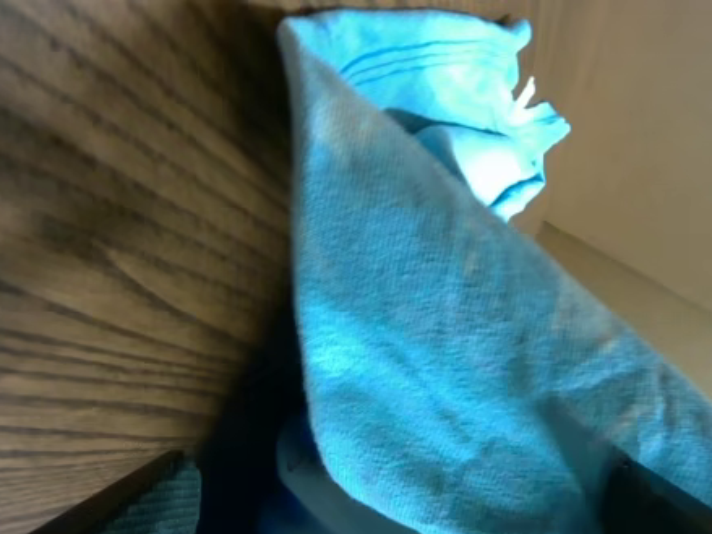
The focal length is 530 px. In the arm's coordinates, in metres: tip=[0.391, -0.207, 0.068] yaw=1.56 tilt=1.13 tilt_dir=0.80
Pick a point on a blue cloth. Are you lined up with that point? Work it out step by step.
Blue cloth: at (437, 325)
Spot straight below the gripper: (401, 480)
Error right in the picture ≈ 0.023 m
Error up in the picture ≈ 0.015 m
Picture right, in the arm's axes = (cos(yaw), sin(yaw)) = (cos(1.56), sin(1.56)) = (0.011, 1.000)
Picture up, in the arm's axes = (-sin(yaw), cos(yaw)) = (-1.000, 0.011)
Move = error right * picture right + error up * picture up = 0.023 * (0.011, 1.000) + 0.015 * (-1.000, 0.011) = (-0.015, 0.023) m
Target = tip + move = (0.391, -0.207) + (-0.015, 0.023) = (0.376, -0.184) m
Length of the move = sqrt((-0.015)^2 + 0.023^2) = 0.027 m
Lined up (within 0.02 m)? 0.027 >= 0.02, so no
